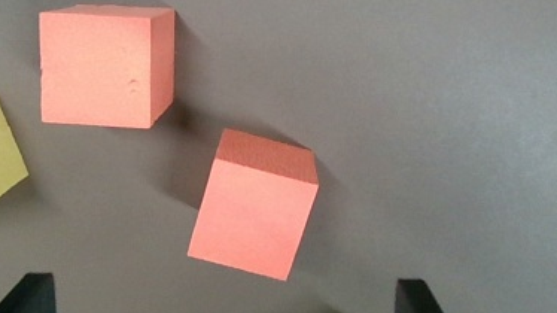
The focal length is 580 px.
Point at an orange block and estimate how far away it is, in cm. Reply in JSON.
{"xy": [253, 201], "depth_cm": 32.0}
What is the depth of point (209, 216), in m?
0.323
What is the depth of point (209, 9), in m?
0.358
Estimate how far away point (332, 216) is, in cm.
38.5
